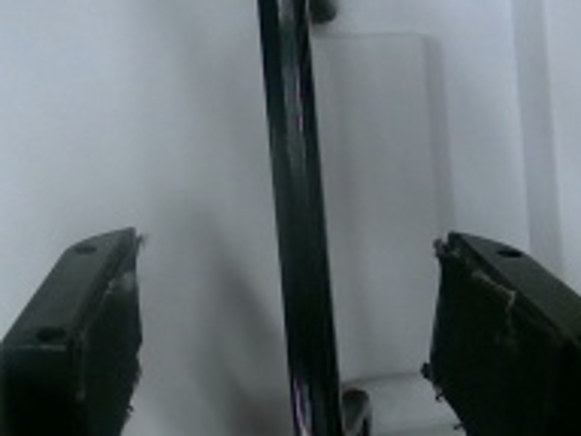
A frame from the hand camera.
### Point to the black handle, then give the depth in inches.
(304, 195), 4 inches

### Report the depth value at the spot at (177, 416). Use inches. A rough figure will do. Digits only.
6

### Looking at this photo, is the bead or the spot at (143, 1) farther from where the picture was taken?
Bead not found

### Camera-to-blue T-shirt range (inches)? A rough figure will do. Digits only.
Can't see any blue T-shirt

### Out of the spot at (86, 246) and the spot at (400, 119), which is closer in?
spot at (86, 246)

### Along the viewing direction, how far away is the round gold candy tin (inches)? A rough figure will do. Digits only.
No round gold candy tin in view

